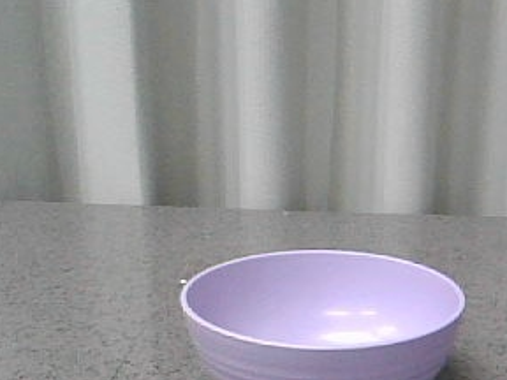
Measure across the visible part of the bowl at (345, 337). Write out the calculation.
Real size ≈ 11.4 cm
Endpoints: (192, 337), (453, 337)
Size in the image = 453 − 192 = 261 px
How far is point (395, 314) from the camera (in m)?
0.46
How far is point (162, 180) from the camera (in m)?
0.80
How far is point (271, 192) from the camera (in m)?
0.80
